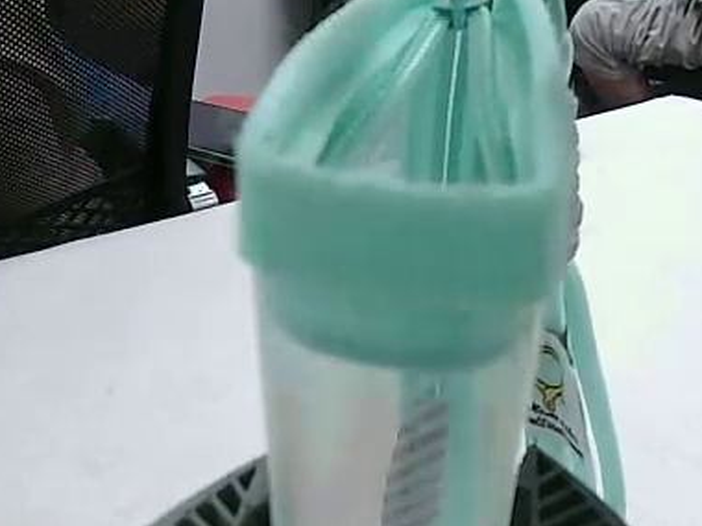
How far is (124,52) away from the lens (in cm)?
64.1

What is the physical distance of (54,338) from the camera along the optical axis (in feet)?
1.357

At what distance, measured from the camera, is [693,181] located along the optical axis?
22.67 inches

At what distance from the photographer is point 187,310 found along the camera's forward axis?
0.434 m

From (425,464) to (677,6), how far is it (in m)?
2.436

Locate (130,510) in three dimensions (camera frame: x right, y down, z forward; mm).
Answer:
(-86, 97, 319)

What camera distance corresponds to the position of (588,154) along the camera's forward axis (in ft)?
2.029

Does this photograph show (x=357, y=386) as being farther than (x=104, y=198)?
No

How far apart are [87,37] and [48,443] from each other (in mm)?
362

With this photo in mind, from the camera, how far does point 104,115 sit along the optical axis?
2.166 feet

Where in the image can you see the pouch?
[405, 220]

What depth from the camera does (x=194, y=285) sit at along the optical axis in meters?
0.454

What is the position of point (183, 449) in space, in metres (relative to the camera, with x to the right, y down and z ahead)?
(-0.071, 0.079, 0.347)

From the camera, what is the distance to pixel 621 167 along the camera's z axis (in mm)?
596

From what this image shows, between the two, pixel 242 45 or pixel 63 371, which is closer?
pixel 63 371

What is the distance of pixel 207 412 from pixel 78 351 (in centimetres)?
8.3

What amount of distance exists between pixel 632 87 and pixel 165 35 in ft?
6.565

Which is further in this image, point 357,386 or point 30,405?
point 30,405
